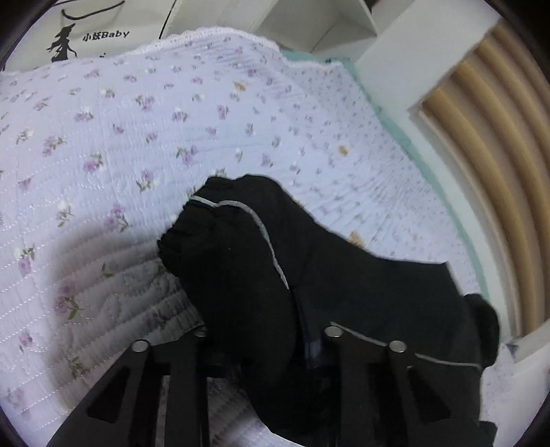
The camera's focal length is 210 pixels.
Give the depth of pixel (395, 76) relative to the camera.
~0.540 m.

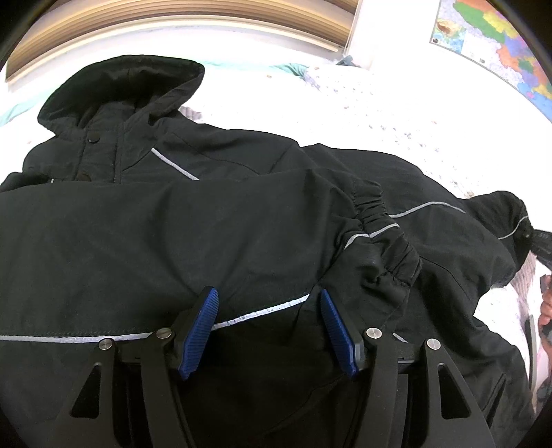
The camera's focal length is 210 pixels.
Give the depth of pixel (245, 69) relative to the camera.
~0.452 m.

